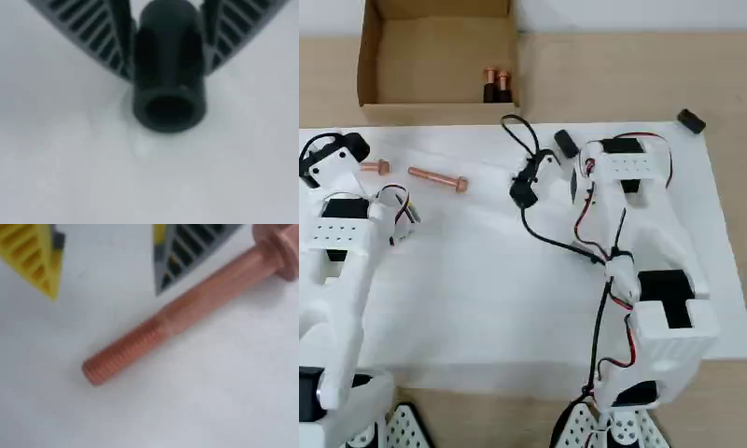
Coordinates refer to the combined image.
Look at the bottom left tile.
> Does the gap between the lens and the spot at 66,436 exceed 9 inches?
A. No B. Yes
A
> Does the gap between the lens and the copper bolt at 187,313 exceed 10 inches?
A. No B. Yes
A
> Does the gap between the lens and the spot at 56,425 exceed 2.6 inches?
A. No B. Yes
B
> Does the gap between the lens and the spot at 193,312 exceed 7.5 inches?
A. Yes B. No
B
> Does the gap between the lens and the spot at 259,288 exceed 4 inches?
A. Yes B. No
A
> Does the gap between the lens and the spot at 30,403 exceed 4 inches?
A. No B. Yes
B
